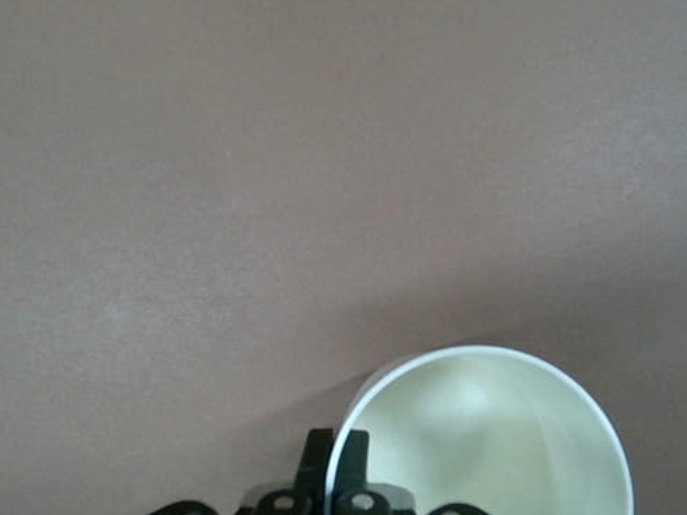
Q1. Checking: how far is the point at x=440, y=345 from my camera right now?
A. 4.0 inches
B. 8.7 inches
C. 5.9 inches
D. 12.8 inches
A1. B. 8.7 inches

Q2. Can you tell how far the point at x=550, y=314 is from the camera?
A. 8.7 inches
B. 16.6 inches
C. 4.5 inches
A2. A. 8.7 inches

Q3. Report the depth value at the point at x=254, y=110.
A. 19.7 inches
B. 4.3 inches
C. 9.2 inches
A3. C. 9.2 inches

Q4. distance from camera to the point at x=679, y=224?
A. 36.2 inches
B. 73.5 inches
C. 17.8 inches
D. 8.7 inches
A4. D. 8.7 inches

Q5. Quick sanity check: the point at x=423, y=85 more than 4 inches out from the camera?
A. Yes
B. No
A5. A. Yes

Q6. What's the straight distance from the point at x=440, y=345 over to the point at x=200, y=90?
A. 1.8 inches
B. 5.8 inches
C. 3.2 inches
D. 1.0 inches
A6. B. 5.8 inches

